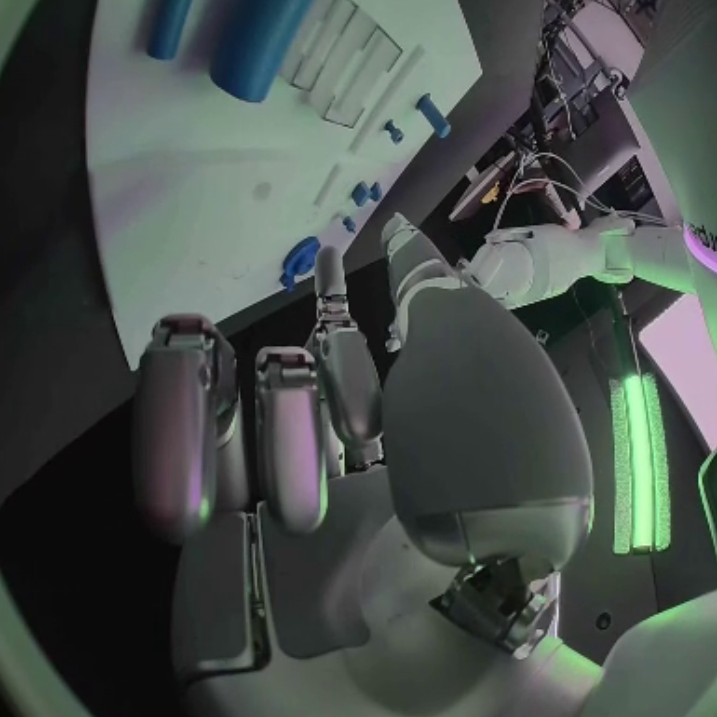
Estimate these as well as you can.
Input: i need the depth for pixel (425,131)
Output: 27.6 centimeters
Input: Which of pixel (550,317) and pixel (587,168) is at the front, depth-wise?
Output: pixel (587,168)
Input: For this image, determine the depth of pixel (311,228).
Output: 30.7 centimeters
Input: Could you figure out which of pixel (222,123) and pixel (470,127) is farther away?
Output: pixel (470,127)
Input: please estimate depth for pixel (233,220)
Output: 19.3 centimeters
